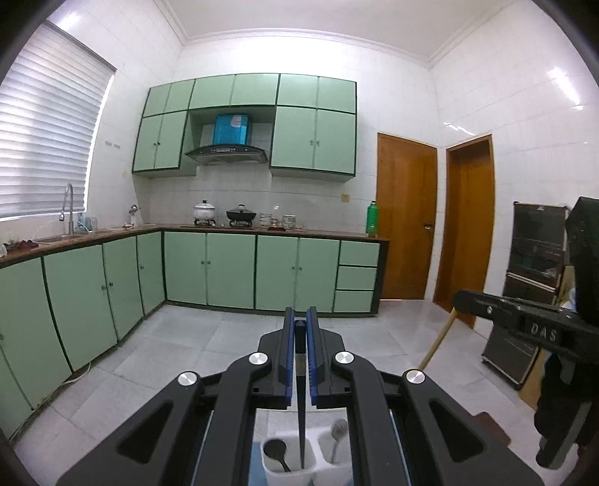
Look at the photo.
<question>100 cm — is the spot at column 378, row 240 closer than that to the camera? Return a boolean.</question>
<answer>false</answer>
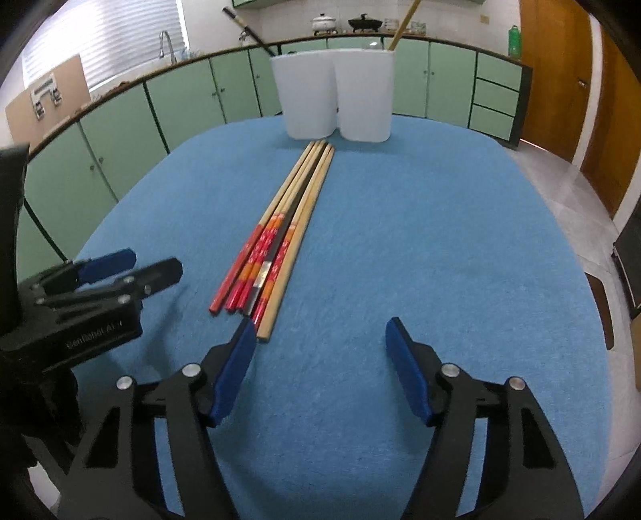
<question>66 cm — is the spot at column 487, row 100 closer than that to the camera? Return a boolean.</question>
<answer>false</answer>
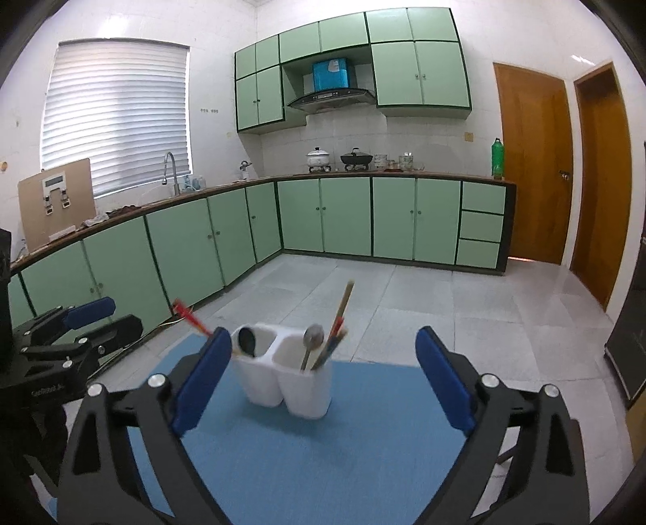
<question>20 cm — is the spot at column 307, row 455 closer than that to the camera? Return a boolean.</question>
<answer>false</answer>
